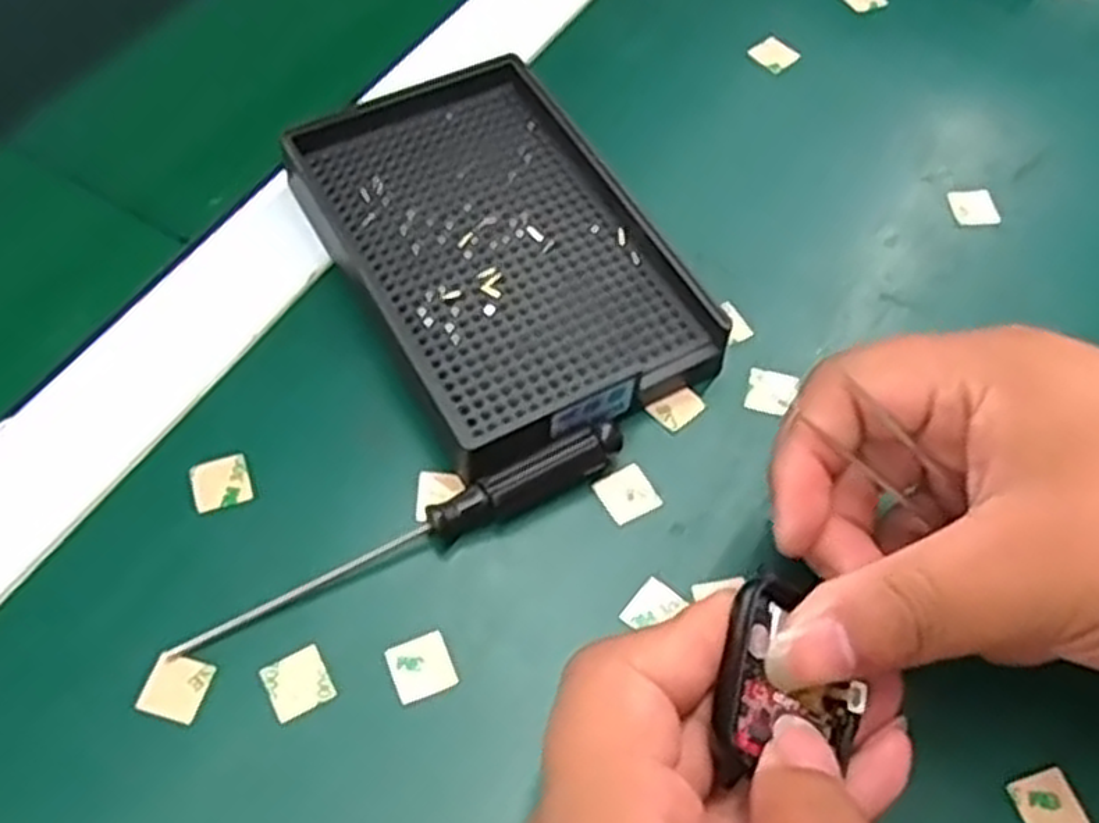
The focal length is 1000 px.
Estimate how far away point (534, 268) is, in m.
0.31
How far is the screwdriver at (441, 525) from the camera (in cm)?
27.1
